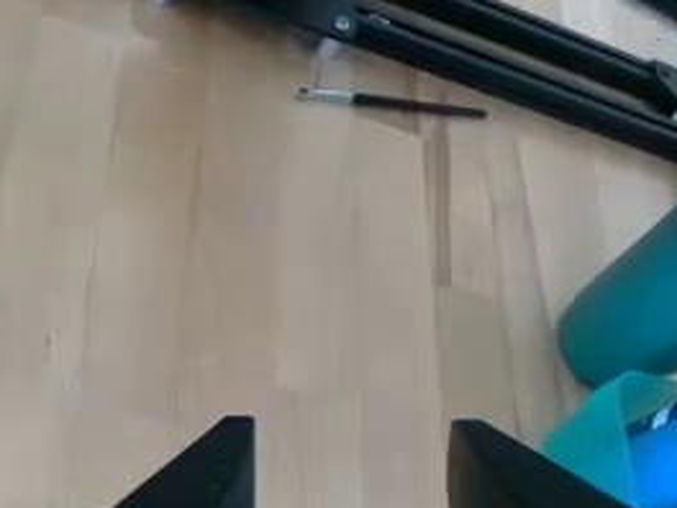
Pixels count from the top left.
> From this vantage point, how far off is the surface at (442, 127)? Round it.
55 cm
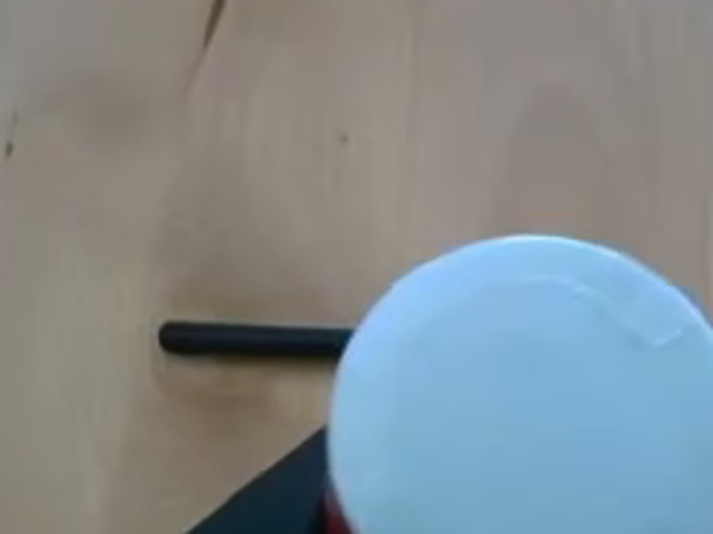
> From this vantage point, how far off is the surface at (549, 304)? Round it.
6 cm
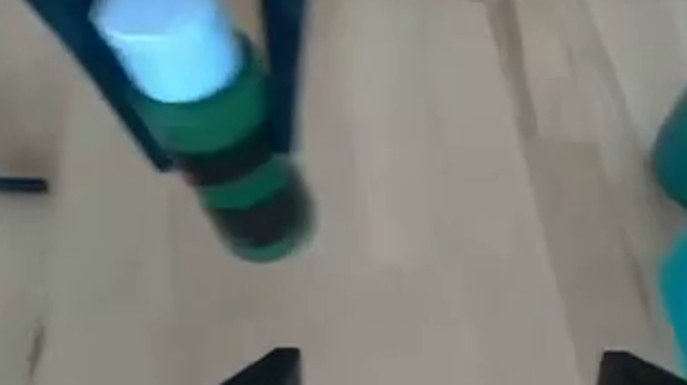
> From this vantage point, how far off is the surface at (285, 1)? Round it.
18 cm
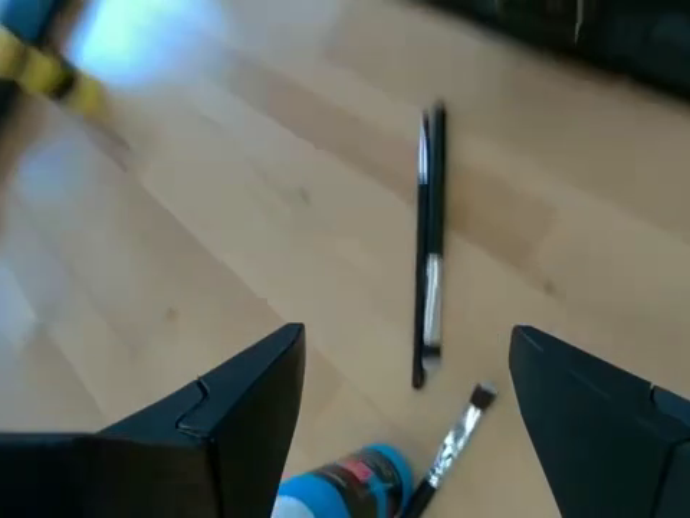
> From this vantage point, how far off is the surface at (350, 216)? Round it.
26 cm
